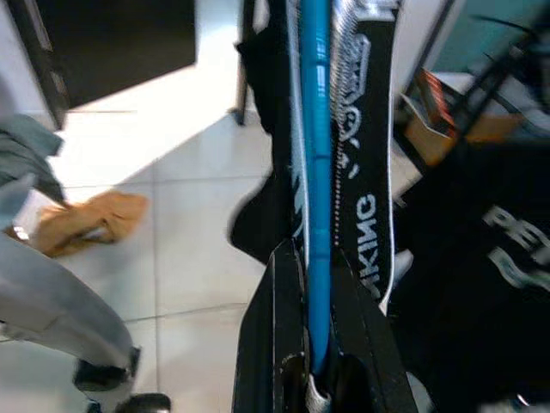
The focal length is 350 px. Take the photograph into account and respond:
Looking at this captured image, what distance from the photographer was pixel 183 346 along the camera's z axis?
2.984 feet

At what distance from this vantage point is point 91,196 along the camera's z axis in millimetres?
1201

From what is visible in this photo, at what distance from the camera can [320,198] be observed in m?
0.08

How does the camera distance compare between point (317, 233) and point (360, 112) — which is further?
point (360, 112)

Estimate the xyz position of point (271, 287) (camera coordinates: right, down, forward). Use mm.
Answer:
(-1, 20, 80)

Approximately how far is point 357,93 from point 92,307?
46.4 cm

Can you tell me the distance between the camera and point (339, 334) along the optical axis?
0.07 m

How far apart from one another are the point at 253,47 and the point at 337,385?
0.18 meters

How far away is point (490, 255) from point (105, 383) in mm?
588

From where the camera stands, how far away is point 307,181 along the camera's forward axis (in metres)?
0.08

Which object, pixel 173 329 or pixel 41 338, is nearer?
pixel 41 338

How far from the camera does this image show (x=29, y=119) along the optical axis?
0.85m

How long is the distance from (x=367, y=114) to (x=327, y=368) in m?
0.08

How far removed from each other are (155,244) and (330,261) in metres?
1.11

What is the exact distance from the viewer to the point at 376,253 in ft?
0.41

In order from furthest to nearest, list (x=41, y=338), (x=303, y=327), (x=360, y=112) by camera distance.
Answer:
(x=41, y=338) → (x=360, y=112) → (x=303, y=327)

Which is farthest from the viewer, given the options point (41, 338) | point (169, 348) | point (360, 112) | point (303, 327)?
point (169, 348)

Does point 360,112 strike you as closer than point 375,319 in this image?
No

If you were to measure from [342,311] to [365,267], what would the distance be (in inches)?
2.19

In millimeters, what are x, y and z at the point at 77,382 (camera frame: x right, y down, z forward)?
(-286, 263, 509)

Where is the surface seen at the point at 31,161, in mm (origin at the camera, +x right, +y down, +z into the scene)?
(-567, -93, 817)

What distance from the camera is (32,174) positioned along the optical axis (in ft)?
2.71

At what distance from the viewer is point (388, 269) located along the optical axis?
0.13 m
